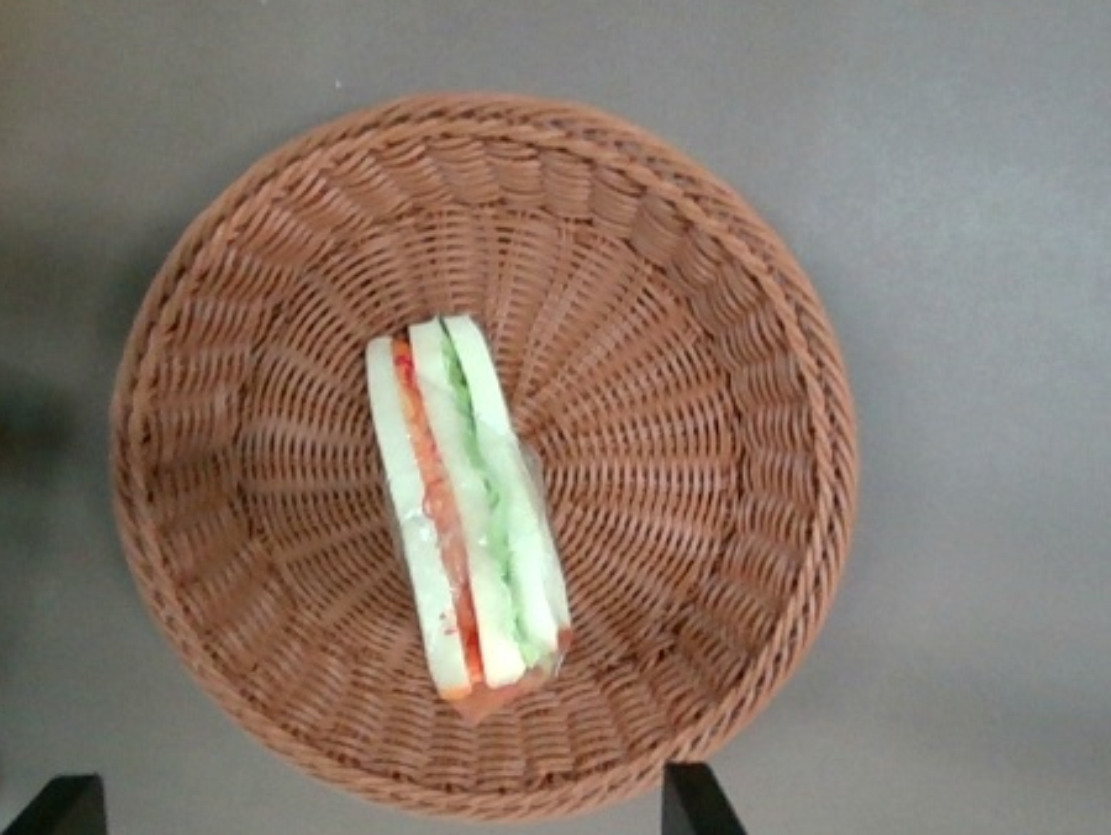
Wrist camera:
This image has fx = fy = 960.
Prompt: In the picture, would the basket located at <223, 468> be moved right or left to get to the sandwich?
Response: right

Prompt: is a 9 inches opening between the fingers too small for the basket located at <223, 468>? (yes/no)
Response: yes

